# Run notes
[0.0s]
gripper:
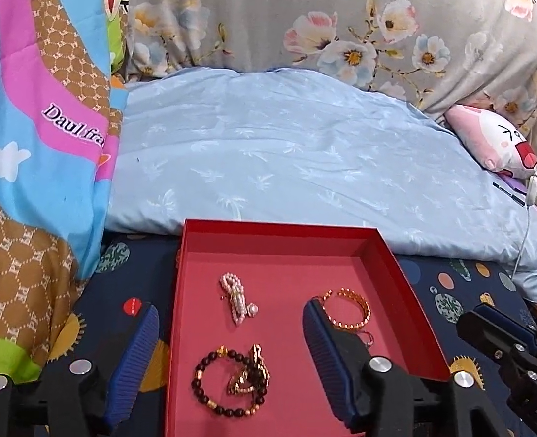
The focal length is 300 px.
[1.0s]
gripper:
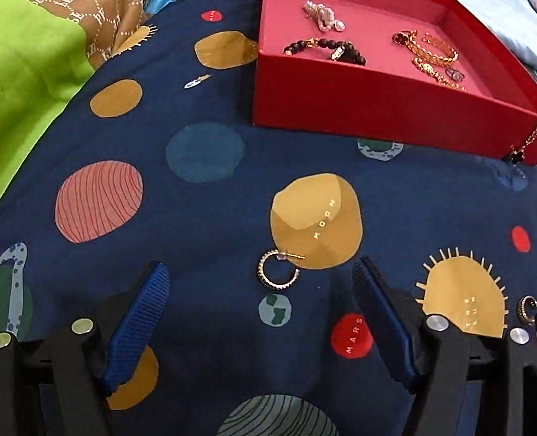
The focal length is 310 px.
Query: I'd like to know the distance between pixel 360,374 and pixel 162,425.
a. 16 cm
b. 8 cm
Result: b
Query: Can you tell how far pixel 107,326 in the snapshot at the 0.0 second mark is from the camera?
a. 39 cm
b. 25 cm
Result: b
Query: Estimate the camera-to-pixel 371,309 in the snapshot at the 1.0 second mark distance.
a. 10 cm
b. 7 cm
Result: a
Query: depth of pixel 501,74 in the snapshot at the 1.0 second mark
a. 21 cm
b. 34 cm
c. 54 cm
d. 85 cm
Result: a
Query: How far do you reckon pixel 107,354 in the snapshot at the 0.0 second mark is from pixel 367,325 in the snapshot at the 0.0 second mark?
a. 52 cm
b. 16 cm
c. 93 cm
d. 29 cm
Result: d
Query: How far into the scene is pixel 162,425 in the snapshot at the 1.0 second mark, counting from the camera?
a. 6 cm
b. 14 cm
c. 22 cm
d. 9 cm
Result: d
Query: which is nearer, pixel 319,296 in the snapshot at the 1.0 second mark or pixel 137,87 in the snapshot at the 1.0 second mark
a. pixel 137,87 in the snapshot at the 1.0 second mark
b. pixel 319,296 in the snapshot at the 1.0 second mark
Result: b
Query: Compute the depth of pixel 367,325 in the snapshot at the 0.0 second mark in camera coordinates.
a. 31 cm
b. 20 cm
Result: a
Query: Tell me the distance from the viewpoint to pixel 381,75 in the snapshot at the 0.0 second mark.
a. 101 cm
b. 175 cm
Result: a
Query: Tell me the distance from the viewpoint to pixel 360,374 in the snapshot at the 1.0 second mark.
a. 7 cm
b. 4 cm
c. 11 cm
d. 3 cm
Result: c
